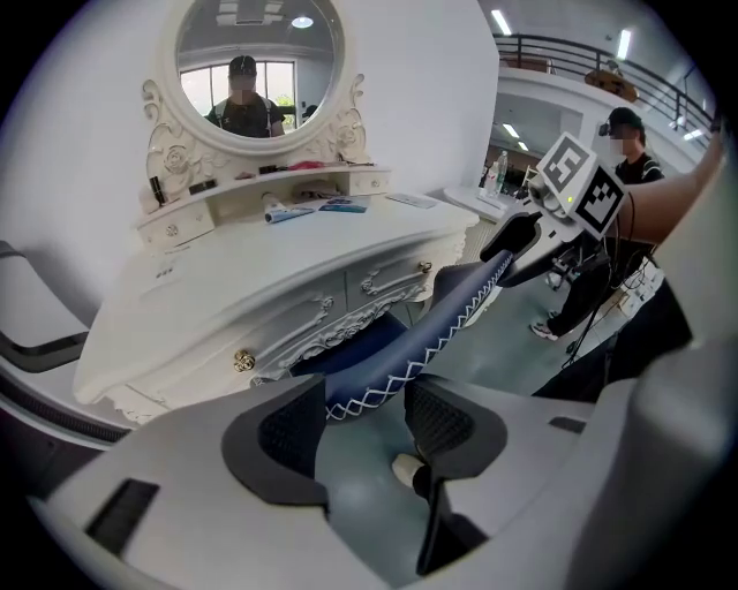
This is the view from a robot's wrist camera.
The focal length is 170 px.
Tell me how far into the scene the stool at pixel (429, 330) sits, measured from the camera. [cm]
9.4cm
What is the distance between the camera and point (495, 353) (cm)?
97.7cm
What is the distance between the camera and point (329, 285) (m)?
0.278m
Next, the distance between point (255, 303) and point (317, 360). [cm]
36.2cm
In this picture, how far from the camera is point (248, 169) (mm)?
357mm
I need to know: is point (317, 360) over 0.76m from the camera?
no
